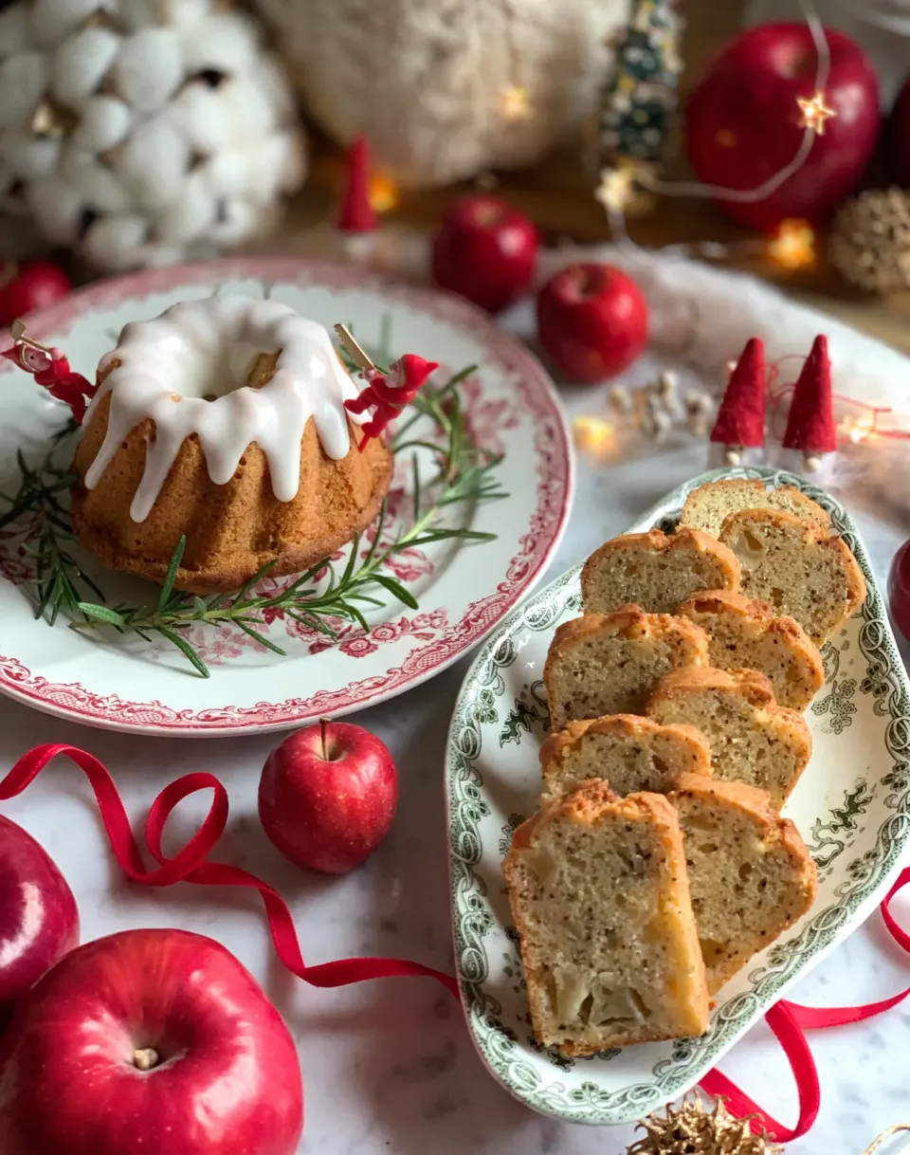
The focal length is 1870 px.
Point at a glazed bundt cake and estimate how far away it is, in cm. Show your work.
Pixel: (223, 447)
Opposite edges: (75, 484), (366, 419)
Span in the image = √((366 − 75)² + (484 − 419)²) = 298 px
Real span ≈ 11.9 cm
Depth = focal length × real span / span in the image = 1870 × 11.9 / 298 = 74.7 cm
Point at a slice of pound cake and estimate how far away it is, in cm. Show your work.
Pixel: (605, 922)
Opposite edges: (585, 783), (626, 1044)
Span in the image = √((626 − 585)² + (1044 − 783)²) = 264 px
Real span ≈ 8.6 cm
Depth = focal length × real span / span in the image = 1870 × 8.6 / 264 = 60.9 cm
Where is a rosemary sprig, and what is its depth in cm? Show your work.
Pixel: (355, 574)
Opposite edges: (72, 626), (498, 460)
Span in the image = √((498 − 72)² + (626 − 460)²) = 457 px
Real span ≈ 18.5 cm
Depth = focal length × real span / span in the image = 1870 × 18.5 / 457 = 75.7 cm
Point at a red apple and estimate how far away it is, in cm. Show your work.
Pixel: (772, 121)
Opposite edges: (718, 205), (855, 43)
Span in the image = √((855 − 718)² + (205 − 43)²) = 212 px
Real span ≈ 10.2 cm
Depth = focal length × real span / span in the image = 1870 × 10.2 / 212 = 90.0 cm
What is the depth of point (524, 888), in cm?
61.7
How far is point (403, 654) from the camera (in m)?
0.734
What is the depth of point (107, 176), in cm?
87.8
